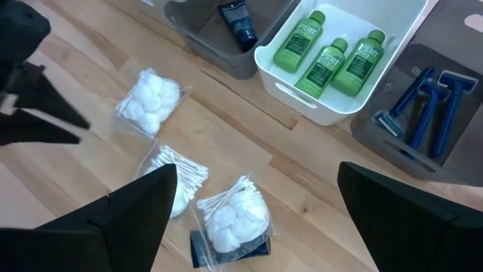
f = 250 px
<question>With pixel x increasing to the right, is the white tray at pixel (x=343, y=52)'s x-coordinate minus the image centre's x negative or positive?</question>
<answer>positive</answer>
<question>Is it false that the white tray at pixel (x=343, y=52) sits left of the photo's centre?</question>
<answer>yes</answer>
